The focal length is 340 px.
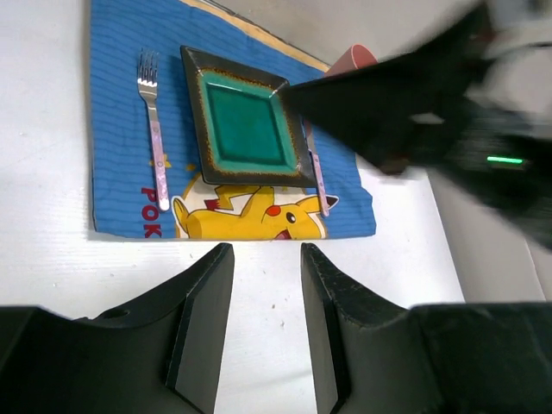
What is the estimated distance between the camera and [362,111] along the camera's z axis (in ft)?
0.669

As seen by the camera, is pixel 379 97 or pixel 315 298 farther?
pixel 379 97

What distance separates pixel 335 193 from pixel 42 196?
43.4 centimetres

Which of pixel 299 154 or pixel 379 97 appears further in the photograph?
pixel 299 154

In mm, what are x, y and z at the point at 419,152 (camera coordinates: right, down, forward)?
(90, -38, 213)

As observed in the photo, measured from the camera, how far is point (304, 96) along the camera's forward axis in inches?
8.74

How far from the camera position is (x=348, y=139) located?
21.1cm

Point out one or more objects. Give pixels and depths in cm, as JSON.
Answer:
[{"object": "pink-handled knife", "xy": [317, 171], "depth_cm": 59.0}, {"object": "pink-handled fork", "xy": [155, 129], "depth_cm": 41.7}, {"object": "square green plate", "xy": [246, 116], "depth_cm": 51.9}]

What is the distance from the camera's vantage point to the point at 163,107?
0.438 m

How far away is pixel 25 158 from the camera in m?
0.324

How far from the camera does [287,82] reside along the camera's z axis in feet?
1.935

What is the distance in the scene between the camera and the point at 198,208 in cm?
42.3

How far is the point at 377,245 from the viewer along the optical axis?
64.4 centimetres

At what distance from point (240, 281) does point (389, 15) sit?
62.0cm

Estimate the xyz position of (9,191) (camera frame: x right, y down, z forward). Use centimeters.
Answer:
(-24.8, -1.9, 30.7)

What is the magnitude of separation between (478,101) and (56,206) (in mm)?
365

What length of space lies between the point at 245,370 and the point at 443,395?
1.334ft

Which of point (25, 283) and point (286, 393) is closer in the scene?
point (25, 283)
